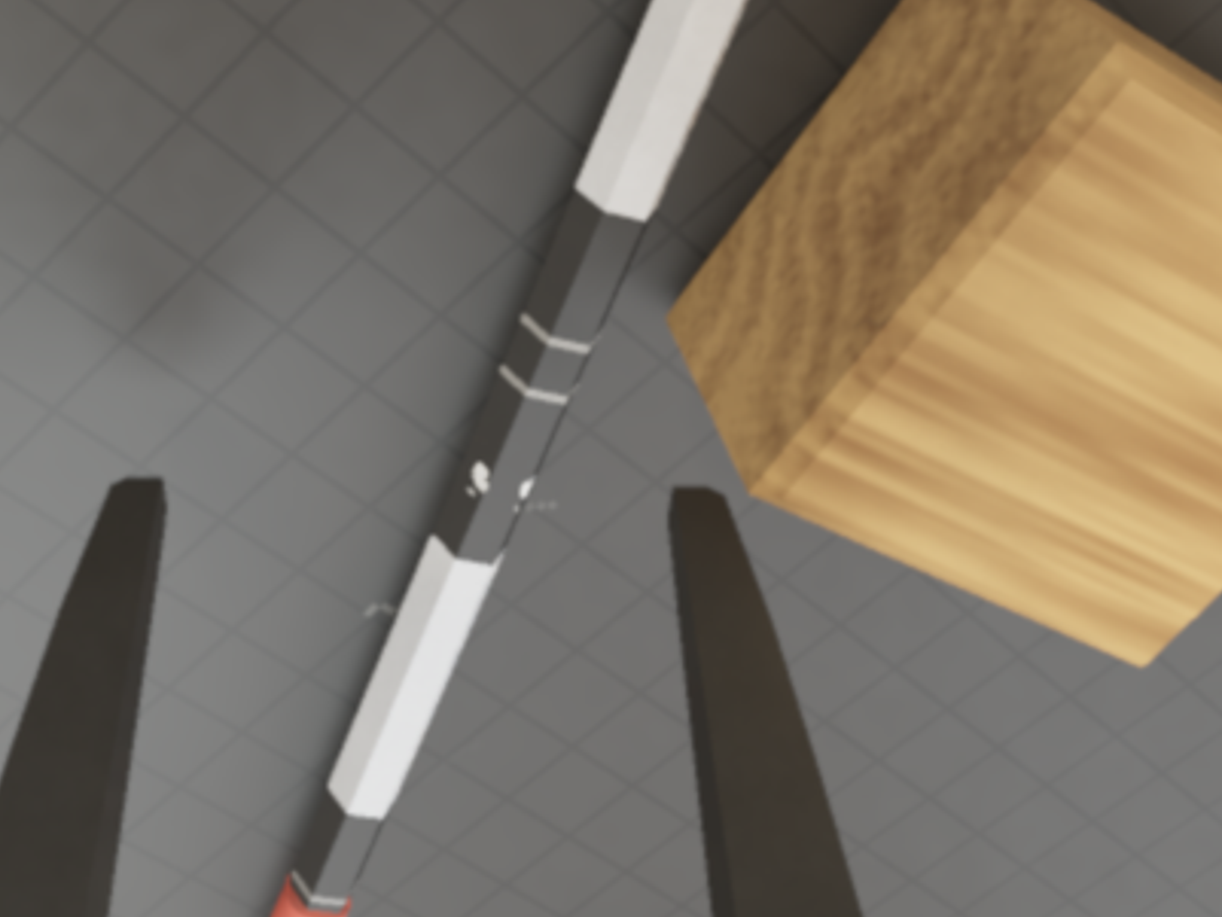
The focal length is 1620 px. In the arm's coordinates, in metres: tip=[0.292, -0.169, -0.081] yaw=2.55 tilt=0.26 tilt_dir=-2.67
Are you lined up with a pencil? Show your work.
Pencil: pixel (595, 245)
Where the gripper would land: (399, 400)
Gap right in the picture ≈ 0.015 m
Gap up in the picture ≈ 0.019 m
Picture right, in the arm's axes = (cos(yaw), sin(yaw)) = (cos(2.55), sin(2.55)) = (-0.830, 0.558)
Picture up, in the arm's axes = (-sin(yaw), cos(yaw)) = (-0.558, -0.830)
Move = gap right × picture right + gap up × picture up = 0.015 × (-0.830, 0.558) + 0.019 × (-0.558, -0.830) = (-0.023, -0.007) m
Target = tip + move = (0.292, -0.169) + (-0.023, -0.007) = (0.269, -0.176) m
Length of the move = √((-0.023)² + (-0.007)²) = 0.024 m
Lined up (within 0.02 m)? 0.024 ≥ 0.02, so no
